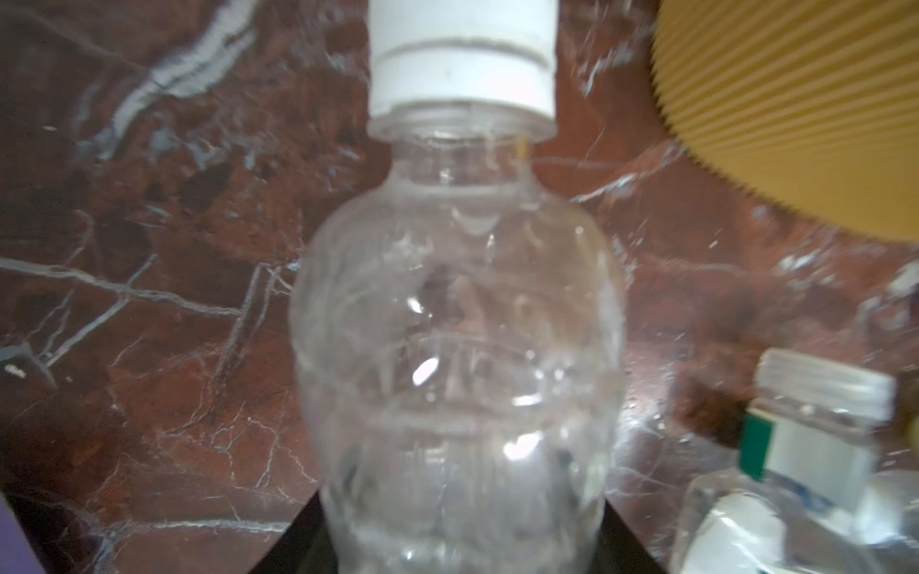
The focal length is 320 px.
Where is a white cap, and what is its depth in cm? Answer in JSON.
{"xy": [783, 367], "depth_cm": 14.8}
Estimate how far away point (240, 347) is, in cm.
16.0
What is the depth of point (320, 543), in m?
0.063
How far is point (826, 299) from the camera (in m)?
0.180
